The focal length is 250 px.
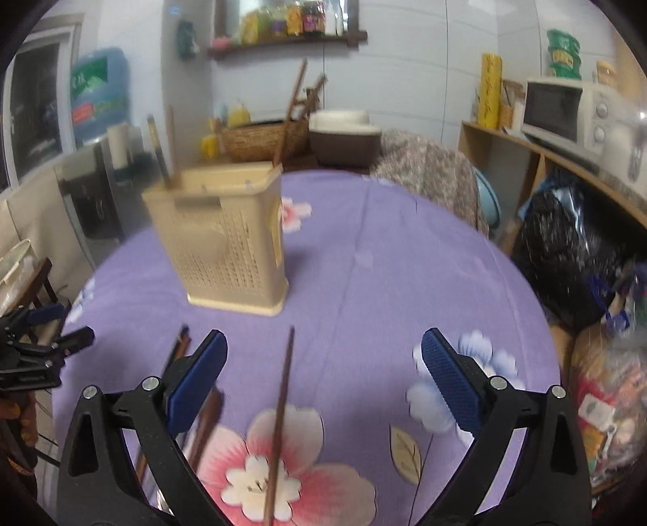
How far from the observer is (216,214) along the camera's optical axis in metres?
0.204

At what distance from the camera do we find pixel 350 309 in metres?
0.287

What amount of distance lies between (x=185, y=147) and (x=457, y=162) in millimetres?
1099

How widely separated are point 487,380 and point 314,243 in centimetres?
34.5

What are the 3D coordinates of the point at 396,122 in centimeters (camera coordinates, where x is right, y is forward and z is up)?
(34.9, 103.2, 66.6)

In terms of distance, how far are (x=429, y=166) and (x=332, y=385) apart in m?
0.719

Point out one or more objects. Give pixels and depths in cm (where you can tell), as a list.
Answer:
- brown chopstick (281, 413): 18.8 cm
- black bag (566, 259)
- beige slotted utensil holder (227, 239): 22.0 cm

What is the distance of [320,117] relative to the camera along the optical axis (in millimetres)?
662

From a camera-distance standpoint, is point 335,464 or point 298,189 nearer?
point 335,464

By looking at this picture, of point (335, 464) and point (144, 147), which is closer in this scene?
point (335, 464)

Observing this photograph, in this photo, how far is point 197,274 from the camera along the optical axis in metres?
0.260

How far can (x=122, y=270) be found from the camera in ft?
1.123

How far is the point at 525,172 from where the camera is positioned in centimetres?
72.7

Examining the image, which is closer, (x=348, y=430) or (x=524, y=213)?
(x=348, y=430)

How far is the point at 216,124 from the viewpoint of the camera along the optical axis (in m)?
1.042

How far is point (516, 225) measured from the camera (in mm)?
778

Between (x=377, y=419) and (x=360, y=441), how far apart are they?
0.025 metres

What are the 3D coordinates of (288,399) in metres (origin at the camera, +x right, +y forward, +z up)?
(-0.032, 0.200, -0.125)
